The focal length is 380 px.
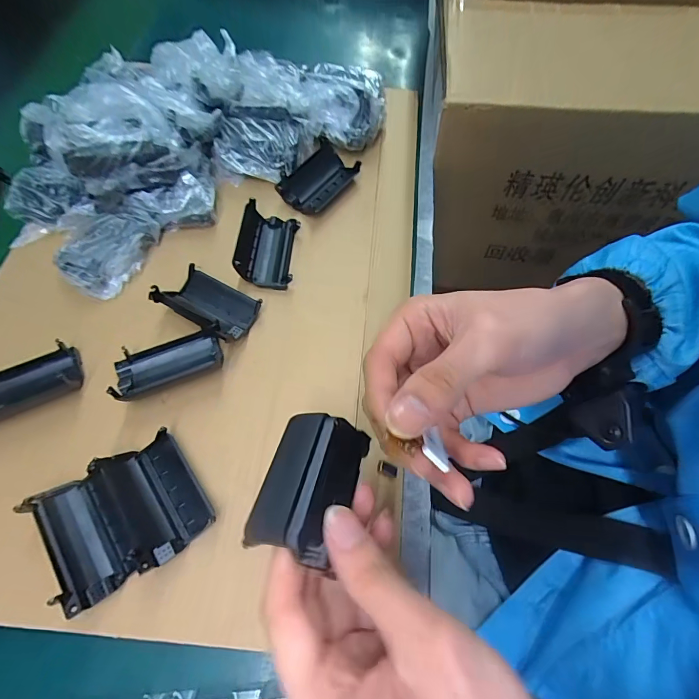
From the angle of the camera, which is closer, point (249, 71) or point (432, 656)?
point (432, 656)

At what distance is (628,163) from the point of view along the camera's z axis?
13.80 inches

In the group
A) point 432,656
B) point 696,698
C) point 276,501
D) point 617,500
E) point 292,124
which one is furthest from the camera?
point 292,124

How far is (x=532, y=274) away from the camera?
0.487 m

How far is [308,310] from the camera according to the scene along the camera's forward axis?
31.5cm

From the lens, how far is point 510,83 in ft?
1.462

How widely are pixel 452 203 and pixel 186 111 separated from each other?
268mm

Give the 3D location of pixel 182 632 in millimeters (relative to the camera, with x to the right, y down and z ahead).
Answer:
(-94, 160, 216)

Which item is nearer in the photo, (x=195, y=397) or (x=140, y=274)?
(x=195, y=397)

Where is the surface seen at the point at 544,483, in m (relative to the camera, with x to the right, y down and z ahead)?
(0.179, 0.122, 0.350)

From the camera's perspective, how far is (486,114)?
32.1 cm

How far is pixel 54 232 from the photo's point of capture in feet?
1.074

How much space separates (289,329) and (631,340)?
229 mm

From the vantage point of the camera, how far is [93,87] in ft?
0.967

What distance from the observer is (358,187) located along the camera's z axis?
36.5 cm

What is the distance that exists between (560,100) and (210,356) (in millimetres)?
510

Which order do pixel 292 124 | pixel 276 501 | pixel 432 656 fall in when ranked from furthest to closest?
pixel 292 124, pixel 276 501, pixel 432 656

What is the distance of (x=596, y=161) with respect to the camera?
351mm

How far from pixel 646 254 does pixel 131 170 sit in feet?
1.231

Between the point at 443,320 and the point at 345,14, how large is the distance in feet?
1.874

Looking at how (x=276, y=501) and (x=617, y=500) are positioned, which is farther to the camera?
(x=617, y=500)

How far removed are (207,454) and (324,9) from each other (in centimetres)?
62.0

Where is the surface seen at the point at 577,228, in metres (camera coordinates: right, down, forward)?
(0.250, -0.133, 0.420)
